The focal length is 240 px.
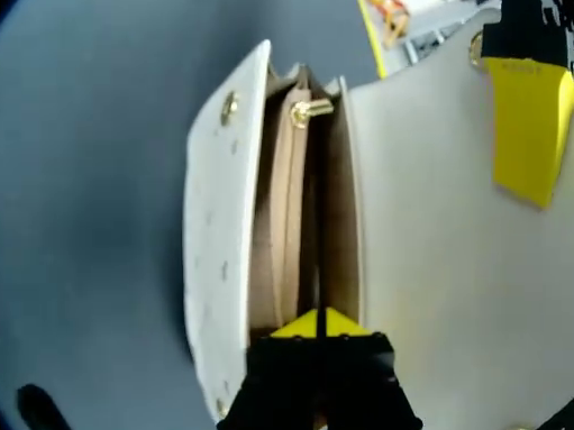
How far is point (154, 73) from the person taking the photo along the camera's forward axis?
163 mm

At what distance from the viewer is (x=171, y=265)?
0.554 ft

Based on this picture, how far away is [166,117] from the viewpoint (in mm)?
173

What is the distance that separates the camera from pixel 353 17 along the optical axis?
376 millimetres

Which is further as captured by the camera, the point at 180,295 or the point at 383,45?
the point at 383,45

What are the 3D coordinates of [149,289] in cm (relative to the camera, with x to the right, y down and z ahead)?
(-10.7, 5.5, 15.6)

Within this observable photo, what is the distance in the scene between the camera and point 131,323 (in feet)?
0.465

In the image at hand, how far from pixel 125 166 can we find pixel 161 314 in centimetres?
11.6

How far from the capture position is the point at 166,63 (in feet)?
0.556

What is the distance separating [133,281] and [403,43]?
154.24 inches

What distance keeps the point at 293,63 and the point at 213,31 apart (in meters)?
0.111

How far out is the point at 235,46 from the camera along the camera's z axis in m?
0.213

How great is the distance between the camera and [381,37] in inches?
83.84

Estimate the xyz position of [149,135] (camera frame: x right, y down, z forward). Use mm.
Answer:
(-113, -64, 164)

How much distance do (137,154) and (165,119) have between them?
0.038 metres

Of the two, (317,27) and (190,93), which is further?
(317,27)

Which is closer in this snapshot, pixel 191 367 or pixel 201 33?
pixel 191 367

